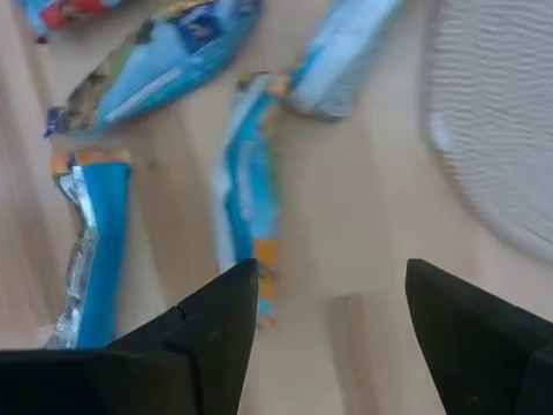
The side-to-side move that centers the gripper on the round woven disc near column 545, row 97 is 10 cm to the right.
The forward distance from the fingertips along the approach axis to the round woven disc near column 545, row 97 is 9 cm.
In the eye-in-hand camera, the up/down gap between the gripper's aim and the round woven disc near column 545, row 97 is 4 cm up.
